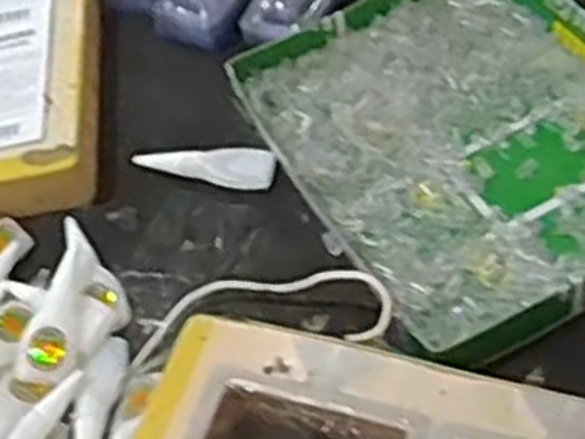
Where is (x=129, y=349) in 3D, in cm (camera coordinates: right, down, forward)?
(-8.9, 7.1, 57.1)

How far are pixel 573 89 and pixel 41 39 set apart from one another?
1.150ft

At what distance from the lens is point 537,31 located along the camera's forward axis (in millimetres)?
670

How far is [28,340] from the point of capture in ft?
1.810

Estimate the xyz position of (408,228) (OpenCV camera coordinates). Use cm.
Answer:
(6.6, 0.5, 58.9)

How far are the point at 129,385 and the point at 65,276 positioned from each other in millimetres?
77

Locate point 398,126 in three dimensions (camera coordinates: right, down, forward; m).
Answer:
(0.065, -0.058, 0.637)

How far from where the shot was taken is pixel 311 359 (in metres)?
0.512

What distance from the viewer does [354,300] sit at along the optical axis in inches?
22.35

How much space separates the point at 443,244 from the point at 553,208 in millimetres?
68

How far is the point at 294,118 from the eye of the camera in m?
0.649

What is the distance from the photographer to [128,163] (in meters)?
0.651

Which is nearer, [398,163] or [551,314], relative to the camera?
[551,314]

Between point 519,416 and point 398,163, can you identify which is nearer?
point 519,416

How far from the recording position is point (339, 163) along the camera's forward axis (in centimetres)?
62.2

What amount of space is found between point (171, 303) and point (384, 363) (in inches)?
5.68

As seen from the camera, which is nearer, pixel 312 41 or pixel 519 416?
pixel 519 416

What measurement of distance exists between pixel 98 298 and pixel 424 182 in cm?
20.0

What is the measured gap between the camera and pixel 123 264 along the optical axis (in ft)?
2.010

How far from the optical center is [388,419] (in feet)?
1.608

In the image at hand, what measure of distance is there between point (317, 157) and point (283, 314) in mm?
103
